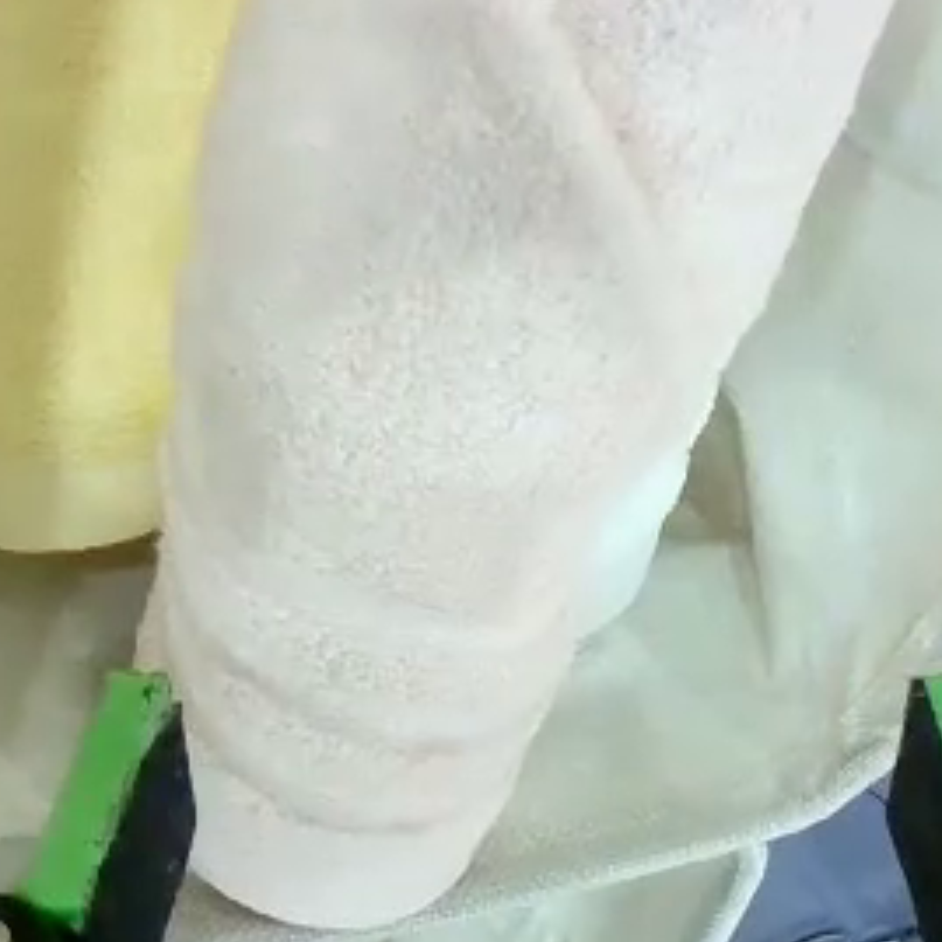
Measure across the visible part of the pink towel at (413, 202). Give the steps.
Actual size ≈ 6.9 cm
Edge pixels: (214, 113), (732, 346)
Size in pixels = √((732 − 214)² + (346 − 113)²) = 568 px
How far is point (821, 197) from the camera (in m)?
0.28
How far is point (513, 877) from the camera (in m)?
0.23
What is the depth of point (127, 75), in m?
0.17
